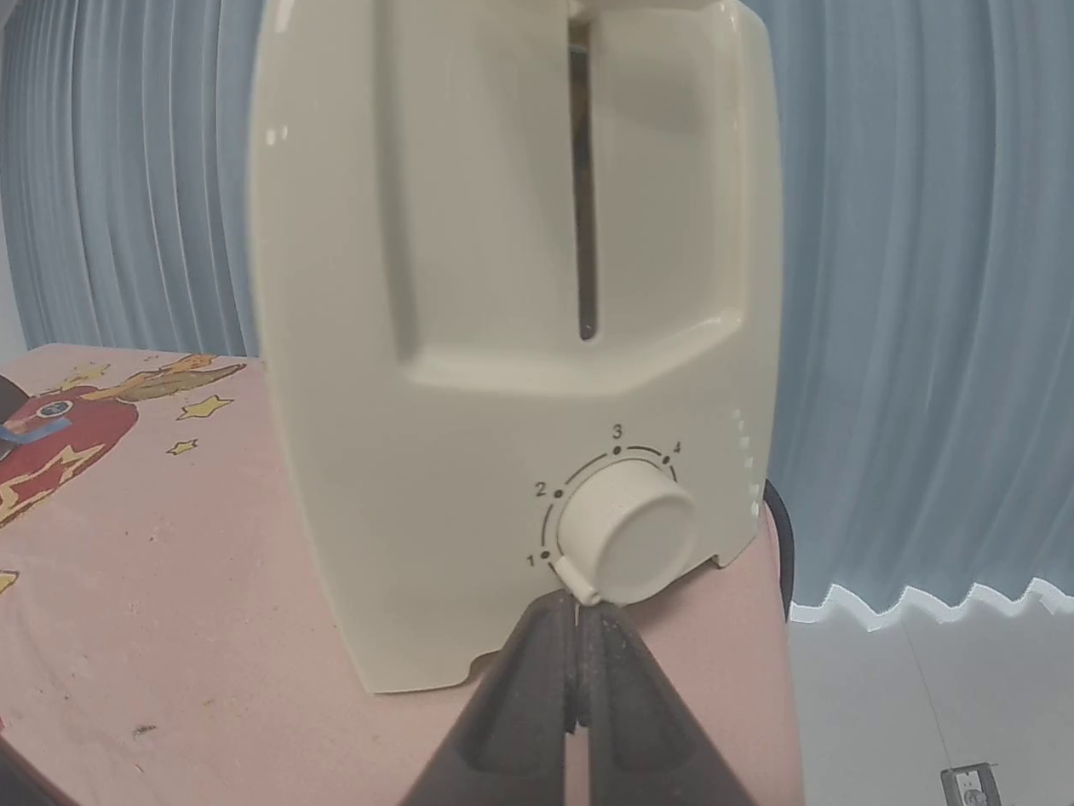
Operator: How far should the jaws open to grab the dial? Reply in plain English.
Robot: Around 32 millimetres, I'd say.
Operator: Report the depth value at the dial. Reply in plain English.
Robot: Somewhere near 84 millimetres.
